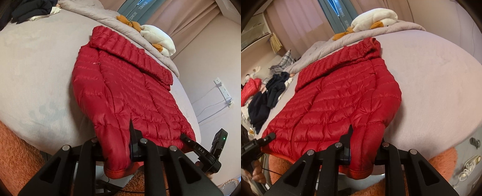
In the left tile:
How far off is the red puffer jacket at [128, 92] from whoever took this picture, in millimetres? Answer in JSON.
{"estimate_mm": 218}
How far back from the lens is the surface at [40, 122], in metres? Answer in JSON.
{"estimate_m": 0.107}
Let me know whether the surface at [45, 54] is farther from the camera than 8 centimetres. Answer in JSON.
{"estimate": true}
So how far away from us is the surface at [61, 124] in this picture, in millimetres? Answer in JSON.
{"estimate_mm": 128}
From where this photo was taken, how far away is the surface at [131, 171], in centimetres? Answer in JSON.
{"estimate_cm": 7.5}
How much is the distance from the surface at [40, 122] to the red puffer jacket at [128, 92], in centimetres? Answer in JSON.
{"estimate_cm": 18.6}
